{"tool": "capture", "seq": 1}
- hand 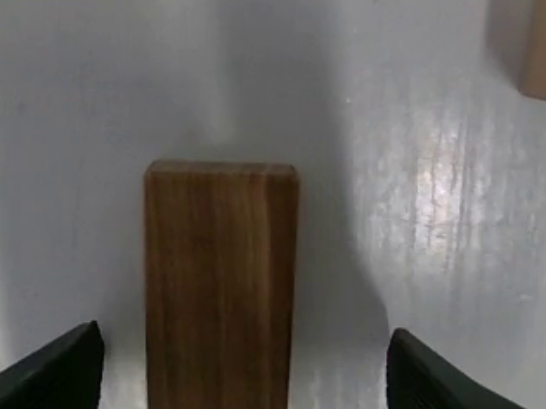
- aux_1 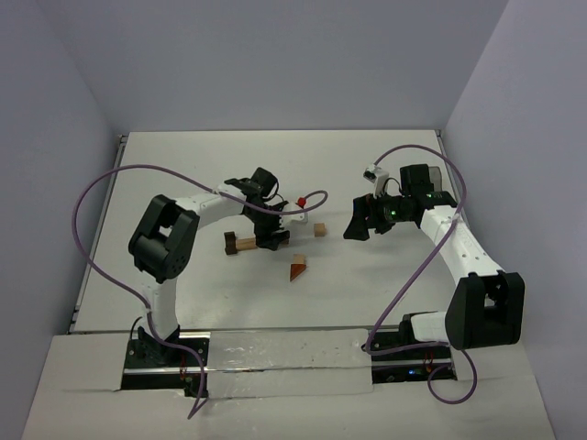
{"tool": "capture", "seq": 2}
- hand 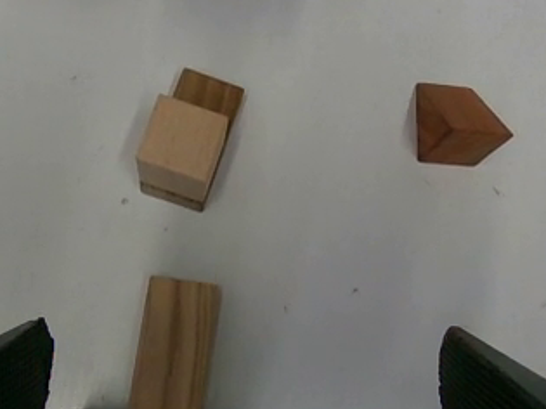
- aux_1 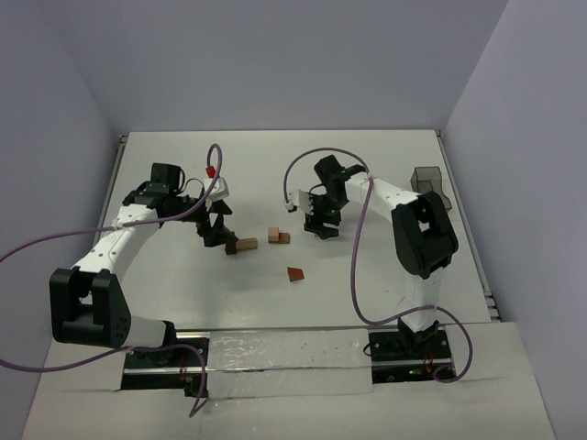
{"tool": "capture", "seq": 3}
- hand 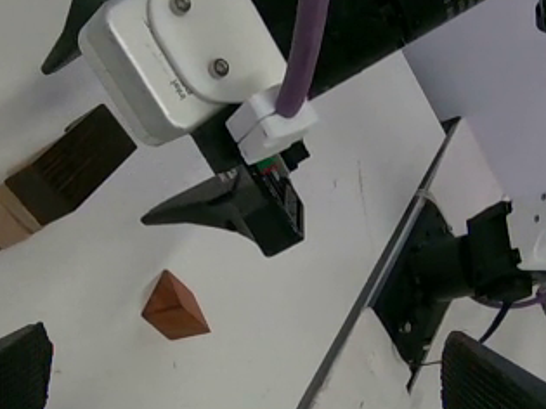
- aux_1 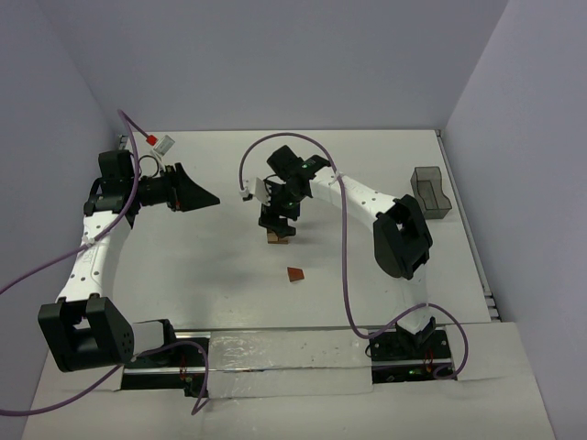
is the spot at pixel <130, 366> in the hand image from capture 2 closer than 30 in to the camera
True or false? true
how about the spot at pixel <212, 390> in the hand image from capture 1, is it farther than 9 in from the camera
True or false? false
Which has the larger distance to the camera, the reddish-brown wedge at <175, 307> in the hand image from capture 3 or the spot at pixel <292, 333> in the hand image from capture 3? It's the spot at pixel <292, 333> in the hand image from capture 3.
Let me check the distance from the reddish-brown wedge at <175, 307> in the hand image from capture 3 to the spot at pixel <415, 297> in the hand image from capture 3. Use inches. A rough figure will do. Somewhere around 14 in.
